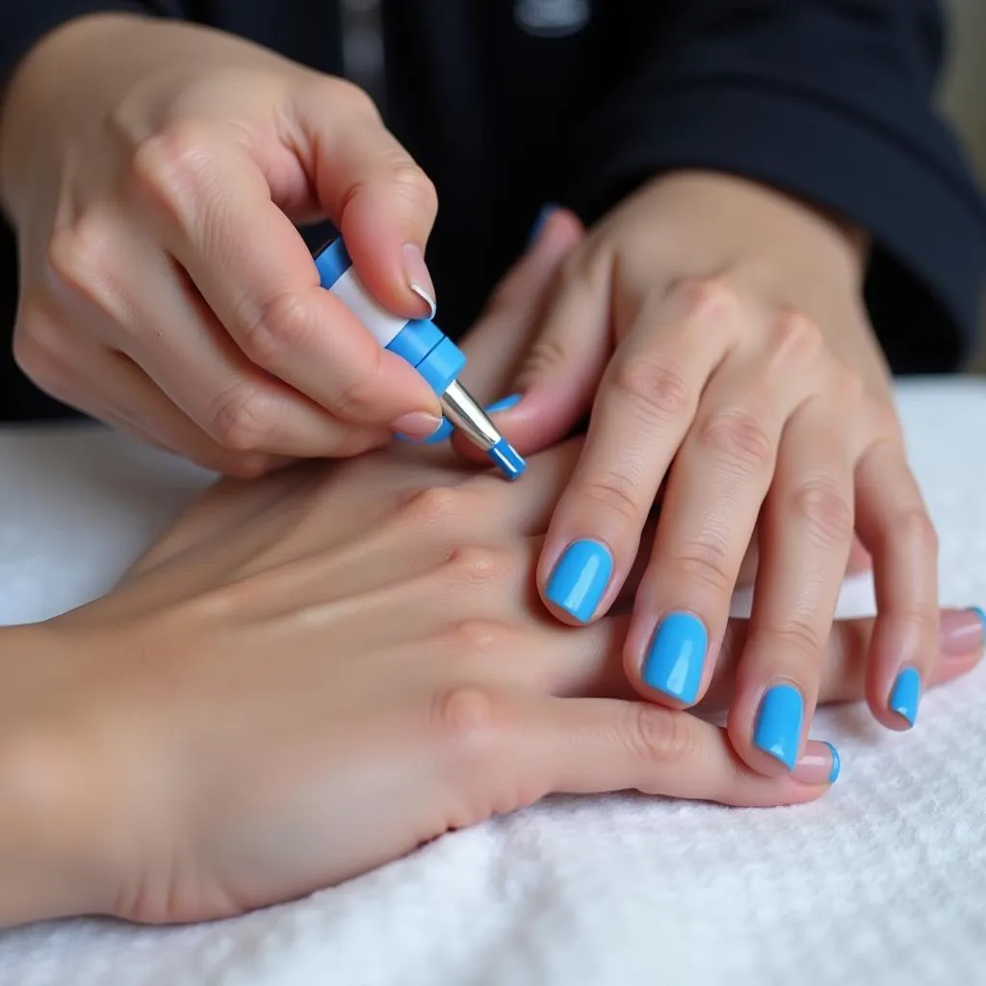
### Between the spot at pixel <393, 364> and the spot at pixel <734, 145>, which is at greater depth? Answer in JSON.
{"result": "spot at pixel <734, 145>"}

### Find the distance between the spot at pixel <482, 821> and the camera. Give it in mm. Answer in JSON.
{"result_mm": 332}

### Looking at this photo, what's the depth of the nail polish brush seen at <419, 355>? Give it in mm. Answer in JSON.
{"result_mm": 365}

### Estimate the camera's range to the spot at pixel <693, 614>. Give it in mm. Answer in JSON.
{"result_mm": 357}

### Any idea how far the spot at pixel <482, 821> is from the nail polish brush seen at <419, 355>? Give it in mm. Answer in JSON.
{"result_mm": 103}

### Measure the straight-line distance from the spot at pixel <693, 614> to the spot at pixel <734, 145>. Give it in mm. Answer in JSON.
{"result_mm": 186}

